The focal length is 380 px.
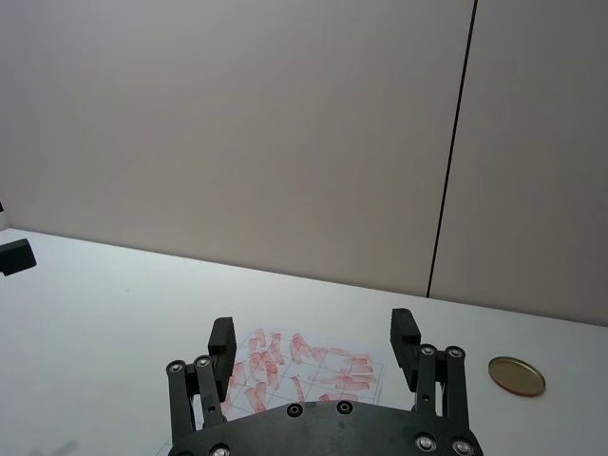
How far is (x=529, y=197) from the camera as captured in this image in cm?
55.1

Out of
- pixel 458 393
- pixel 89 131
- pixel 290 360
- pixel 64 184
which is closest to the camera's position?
pixel 458 393

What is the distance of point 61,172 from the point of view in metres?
0.816

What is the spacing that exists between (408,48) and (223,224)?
44.4 cm

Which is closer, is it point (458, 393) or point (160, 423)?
point (458, 393)

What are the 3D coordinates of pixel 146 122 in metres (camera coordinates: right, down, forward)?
(-0.294, -0.201, 0.703)

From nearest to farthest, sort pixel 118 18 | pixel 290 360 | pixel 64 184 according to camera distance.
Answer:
pixel 290 360 → pixel 118 18 → pixel 64 184

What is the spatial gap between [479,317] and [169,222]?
0.607 meters

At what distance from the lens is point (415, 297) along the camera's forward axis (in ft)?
2.125

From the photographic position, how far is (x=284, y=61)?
58.7 cm

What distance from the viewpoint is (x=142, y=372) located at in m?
0.480

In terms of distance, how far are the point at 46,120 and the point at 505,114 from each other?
0.863 metres

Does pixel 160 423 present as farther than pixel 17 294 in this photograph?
No

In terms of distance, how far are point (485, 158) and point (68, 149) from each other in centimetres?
80.4

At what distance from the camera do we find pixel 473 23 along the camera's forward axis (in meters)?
0.496

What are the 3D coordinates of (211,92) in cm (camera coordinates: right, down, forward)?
(-15.7, -23.5, 64.3)

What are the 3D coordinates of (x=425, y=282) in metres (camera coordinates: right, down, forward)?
(0.214, 0.094, 0.652)

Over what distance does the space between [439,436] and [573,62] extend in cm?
55.6

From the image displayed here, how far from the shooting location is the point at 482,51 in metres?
0.503

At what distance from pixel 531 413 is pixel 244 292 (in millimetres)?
446

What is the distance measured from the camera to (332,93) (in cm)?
58.3

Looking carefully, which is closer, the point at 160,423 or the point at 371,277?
the point at 160,423

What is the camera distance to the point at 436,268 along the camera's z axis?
25.05 inches
